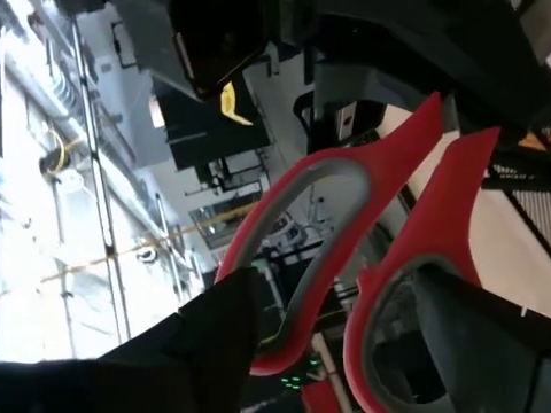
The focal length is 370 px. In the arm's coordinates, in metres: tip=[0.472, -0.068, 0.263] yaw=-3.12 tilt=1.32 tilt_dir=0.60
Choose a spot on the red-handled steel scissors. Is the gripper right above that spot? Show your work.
Red-handled steel scissors: pixel (431, 242)
Going straight down, the gripper lands at: (334, 275)
Gap right in the picture ≈ 0.002 m
Gap up in the picture ≈ 0.007 m
Picture right, in the arm's axes = (cos(yaw), sin(yaw)) = (cos(-3.12), sin(-3.12)) = (-1.000, -0.022)
Picture up, in the arm's axes = (-sin(yaw), cos(yaw)) = (0.022, -1.000)
Move = gap right × picture right + gap up × picture up = 0.002 × (-1.000, -0.022) + 0.007 × (0.022, -1.000) = (-0.002, -0.007) m
Goal = tip + move = (0.472, -0.068) + (-0.002, -0.007) = (0.470, -0.075) m
Distance to move = √((-0.002)² + (-0.007)²) = 0.007 m
Lined up (within 0.02 m)? 0.007 < 0.02, so yes
